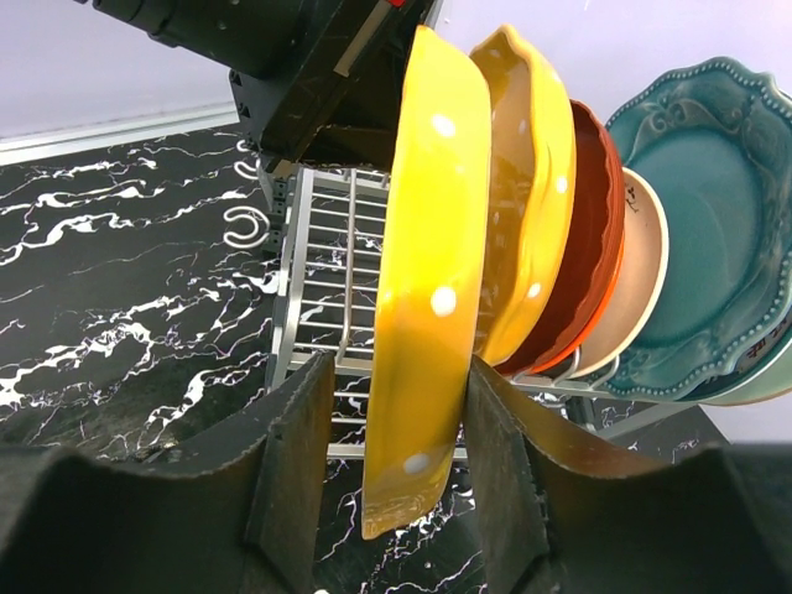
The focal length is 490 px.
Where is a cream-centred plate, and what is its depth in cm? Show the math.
Position in the image: (637, 274)
Edge pixels: (610, 360), (652, 188)
Apparent size = sqrt((652 - 610)**2 + (360 - 188)**2) = 177 px
Real size ~ 10.7 cm
Depth = focal length * real size / apparent size = 490 * 10.7 / 177 = 29.6 cm
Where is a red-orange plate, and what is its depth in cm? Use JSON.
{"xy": [594, 248], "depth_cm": 23.1}
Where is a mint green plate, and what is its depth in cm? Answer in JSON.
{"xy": [767, 385], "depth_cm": 26.1}
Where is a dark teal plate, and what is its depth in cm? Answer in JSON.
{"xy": [718, 223], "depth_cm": 26.6}
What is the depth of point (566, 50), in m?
0.590
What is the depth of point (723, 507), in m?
0.035
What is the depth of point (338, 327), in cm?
52.4
